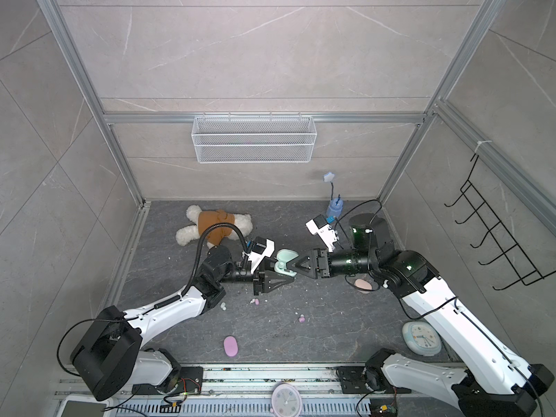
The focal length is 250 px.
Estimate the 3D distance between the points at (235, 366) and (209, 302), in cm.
31.6
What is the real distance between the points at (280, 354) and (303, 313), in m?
0.15
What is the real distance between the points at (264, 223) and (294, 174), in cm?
26.4
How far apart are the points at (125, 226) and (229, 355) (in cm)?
77.4
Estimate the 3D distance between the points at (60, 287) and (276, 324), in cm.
68.3
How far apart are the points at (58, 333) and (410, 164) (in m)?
1.28
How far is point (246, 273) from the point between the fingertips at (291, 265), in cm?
11.6
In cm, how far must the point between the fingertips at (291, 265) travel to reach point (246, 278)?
11.9
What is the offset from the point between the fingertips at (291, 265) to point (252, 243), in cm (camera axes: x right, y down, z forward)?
-9.9, -5.7, -4.0
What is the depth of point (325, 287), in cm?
94.7
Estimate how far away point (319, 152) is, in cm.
106.1
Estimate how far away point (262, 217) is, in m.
1.17
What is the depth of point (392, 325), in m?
0.86
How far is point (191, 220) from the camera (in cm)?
112.1
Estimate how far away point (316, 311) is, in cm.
88.7
